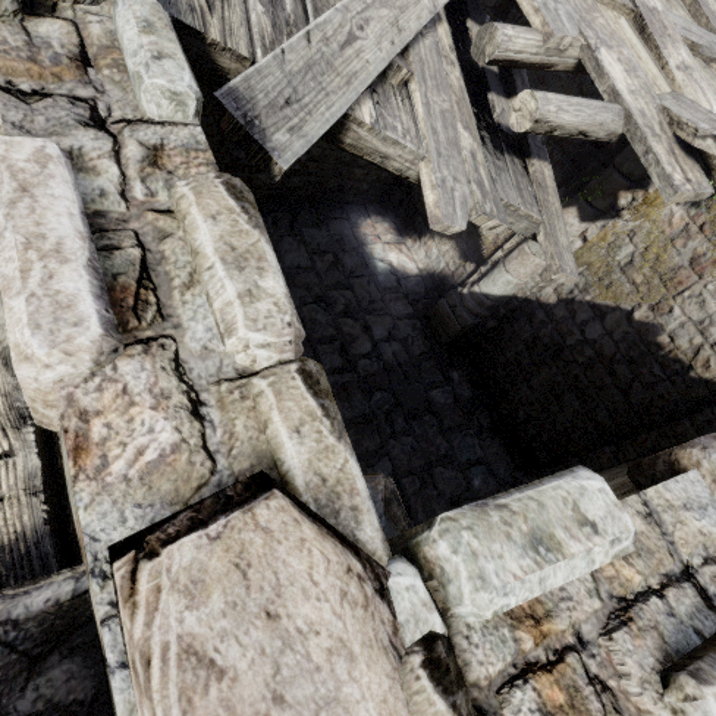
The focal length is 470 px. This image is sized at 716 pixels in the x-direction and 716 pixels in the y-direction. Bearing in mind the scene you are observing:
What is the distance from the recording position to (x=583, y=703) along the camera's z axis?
46.0 inches

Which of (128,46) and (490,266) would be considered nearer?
(128,46)

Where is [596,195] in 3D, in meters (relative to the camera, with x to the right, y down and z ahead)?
(4.23, -2.87, 8.94)

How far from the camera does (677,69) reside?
5.91m

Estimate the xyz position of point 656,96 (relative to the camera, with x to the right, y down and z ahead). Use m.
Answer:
(3.13, -2.75, 5.40)

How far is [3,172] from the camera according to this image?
116cm

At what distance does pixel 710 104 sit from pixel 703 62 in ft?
3.82

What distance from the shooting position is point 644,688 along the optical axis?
1.27 m

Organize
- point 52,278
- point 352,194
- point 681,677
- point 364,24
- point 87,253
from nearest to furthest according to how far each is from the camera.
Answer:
point 52,278, point 87,253, point 681,677, point 364,24, point 352,194

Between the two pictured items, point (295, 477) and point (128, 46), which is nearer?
point (295, 477)

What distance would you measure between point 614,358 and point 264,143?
8.83m

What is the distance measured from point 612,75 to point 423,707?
618 cm

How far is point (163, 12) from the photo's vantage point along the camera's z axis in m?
1.78

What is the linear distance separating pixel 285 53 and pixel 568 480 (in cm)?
312

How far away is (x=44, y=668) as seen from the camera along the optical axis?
3.19ft

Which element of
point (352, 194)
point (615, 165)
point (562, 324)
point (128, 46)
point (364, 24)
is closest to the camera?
point (128, 46)

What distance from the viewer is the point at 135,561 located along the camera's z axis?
858 millimetres

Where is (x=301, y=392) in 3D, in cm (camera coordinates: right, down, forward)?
(-15, 9, 119)

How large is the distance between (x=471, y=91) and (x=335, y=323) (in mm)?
6092

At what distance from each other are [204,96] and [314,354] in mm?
5542

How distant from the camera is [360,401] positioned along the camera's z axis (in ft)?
33.4

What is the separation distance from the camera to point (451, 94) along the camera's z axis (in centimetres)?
513

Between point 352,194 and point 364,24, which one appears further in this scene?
point 352,194
